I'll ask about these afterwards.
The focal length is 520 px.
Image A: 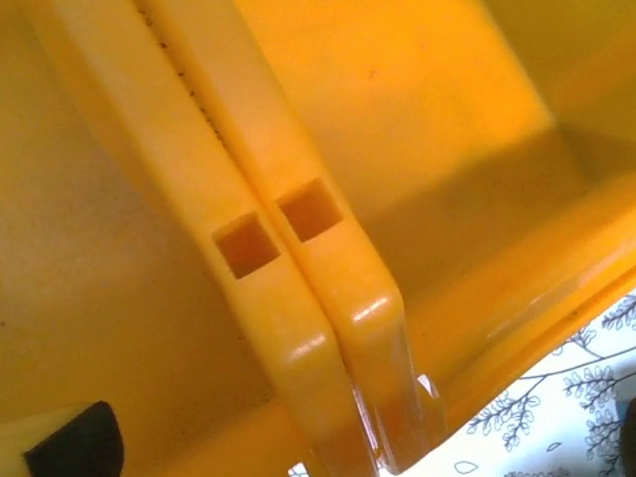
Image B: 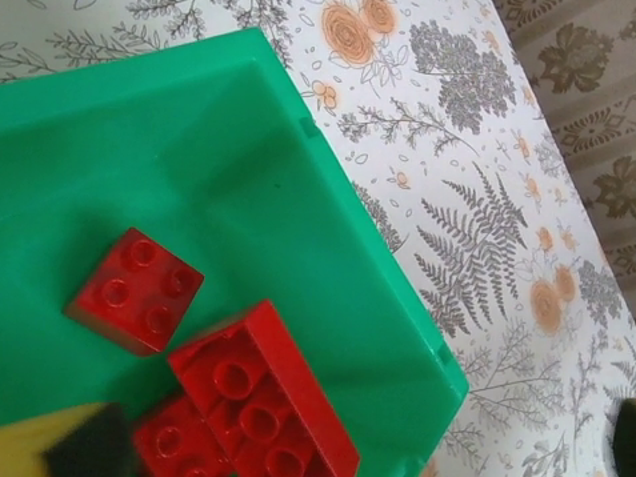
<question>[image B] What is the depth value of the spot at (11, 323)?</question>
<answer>The spot at (11, 323) sits about 17.0 centimetres away.</answer>
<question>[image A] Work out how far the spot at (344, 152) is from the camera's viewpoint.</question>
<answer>The depth is 15.3 centimetres.</answer>
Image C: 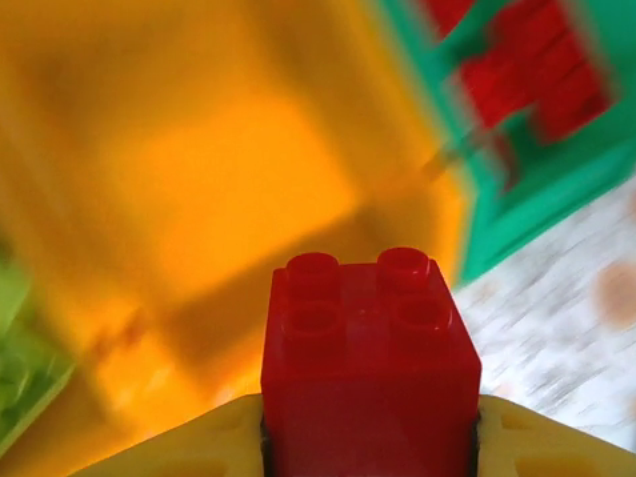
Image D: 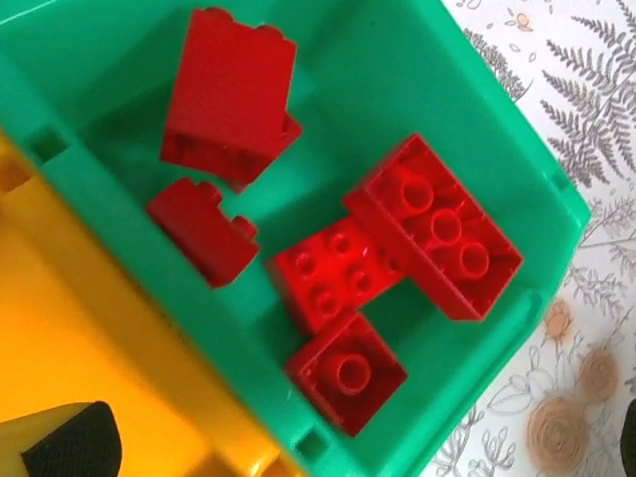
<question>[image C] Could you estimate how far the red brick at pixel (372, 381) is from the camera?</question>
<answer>That's 7.3 centimetres.</answer>
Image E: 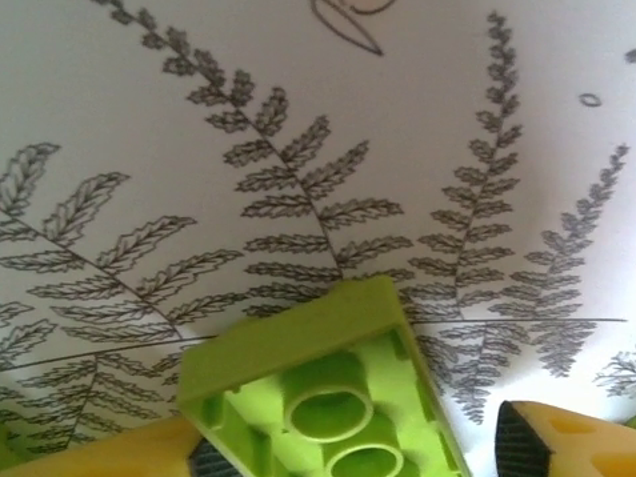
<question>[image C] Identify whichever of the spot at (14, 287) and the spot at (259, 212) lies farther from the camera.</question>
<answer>That's the spot at (259, 212).</answer>
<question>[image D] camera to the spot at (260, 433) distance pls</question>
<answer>Maybe 12.1 centimetres.</answer>
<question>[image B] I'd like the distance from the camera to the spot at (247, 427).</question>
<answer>About 16.5 centimetres.</answer>
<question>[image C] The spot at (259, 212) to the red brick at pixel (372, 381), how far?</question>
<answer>Close to 17.2 centimetres.</answer>
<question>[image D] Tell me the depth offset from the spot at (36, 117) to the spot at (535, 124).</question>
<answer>Roughly 15.3 centimetres farther from the camera.</answer>
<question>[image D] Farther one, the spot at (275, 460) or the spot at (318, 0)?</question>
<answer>It would be the spot at (318, 0).</answer>
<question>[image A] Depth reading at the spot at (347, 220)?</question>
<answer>7.2 centimetres from the camera.</answer>
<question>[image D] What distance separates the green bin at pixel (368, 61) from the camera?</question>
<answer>Roughly 18.4 centimetres.</answer>
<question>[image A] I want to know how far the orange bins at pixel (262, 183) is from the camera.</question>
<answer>7.0 centimetres or so.</answer>
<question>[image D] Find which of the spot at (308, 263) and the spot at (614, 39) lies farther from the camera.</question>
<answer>That's the spot at (614, 39).</answer>
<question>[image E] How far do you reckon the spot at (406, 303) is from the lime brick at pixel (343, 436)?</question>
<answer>Approximately 2.2 centimetres.</answer>
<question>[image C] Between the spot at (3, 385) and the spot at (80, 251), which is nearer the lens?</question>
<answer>Pretty sure it's the spot at (80, 251).</answer>
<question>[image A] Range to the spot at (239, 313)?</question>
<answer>Depth: 7.0 centimetres.</answer>
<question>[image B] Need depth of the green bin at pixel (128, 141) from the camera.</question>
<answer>16.7 centimetres, roughly.</answer>
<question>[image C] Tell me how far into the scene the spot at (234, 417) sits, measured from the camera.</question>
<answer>About 8.4 centimetres from the camera.</answer>
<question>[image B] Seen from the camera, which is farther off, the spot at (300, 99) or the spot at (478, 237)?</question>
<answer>It's the spot at (478, 237).</answer>
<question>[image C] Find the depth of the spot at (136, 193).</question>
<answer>22.7 centimetres or so.</answer>
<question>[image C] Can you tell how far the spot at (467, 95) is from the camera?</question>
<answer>Somewhere near 24.0 centimetres.</answer>
